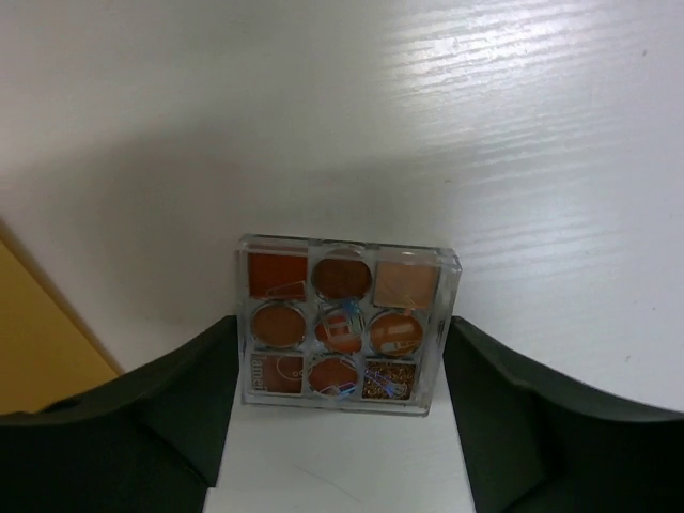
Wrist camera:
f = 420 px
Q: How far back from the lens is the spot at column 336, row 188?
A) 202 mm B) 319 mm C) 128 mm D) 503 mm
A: C
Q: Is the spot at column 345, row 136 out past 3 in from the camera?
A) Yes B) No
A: A
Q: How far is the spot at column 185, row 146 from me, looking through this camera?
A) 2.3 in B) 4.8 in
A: B
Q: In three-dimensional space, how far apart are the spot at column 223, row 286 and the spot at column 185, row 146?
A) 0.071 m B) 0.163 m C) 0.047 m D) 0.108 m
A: C
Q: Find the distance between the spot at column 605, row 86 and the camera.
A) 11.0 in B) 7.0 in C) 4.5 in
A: C
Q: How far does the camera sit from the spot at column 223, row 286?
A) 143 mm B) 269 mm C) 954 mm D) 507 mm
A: A
